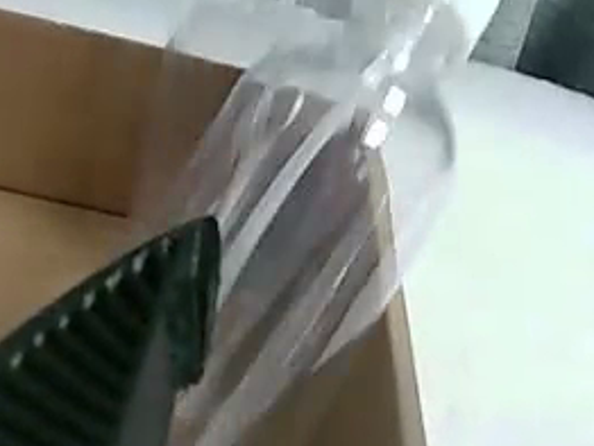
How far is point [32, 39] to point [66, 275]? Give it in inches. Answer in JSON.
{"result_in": 2.2}
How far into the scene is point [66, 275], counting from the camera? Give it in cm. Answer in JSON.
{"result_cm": 24.7}
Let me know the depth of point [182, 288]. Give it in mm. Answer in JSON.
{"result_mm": 122}
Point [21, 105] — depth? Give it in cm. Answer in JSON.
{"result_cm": 24.8}
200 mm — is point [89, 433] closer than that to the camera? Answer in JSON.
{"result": true}
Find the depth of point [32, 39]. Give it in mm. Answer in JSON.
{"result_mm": 239}
